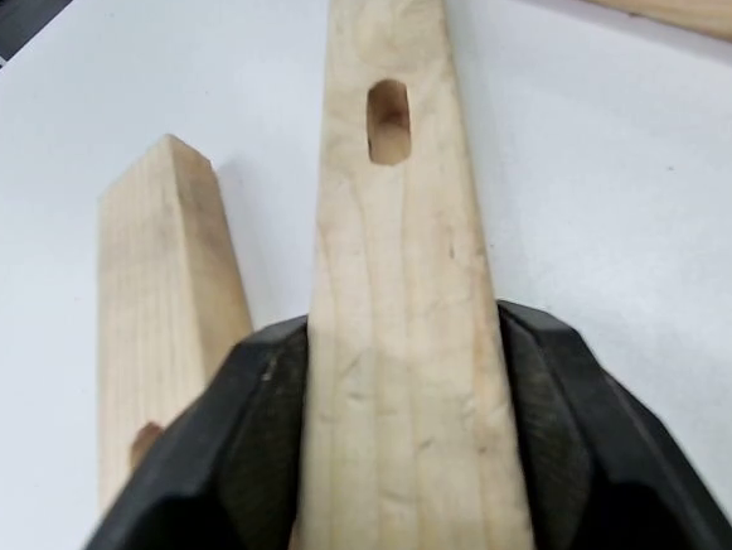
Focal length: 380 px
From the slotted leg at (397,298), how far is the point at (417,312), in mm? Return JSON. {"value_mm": 5}
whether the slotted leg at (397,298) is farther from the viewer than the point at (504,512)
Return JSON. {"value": true}
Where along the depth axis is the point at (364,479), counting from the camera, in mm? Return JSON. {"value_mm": 68}
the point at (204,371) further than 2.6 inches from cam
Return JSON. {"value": true}
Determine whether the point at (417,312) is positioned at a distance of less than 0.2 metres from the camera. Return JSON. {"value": true}
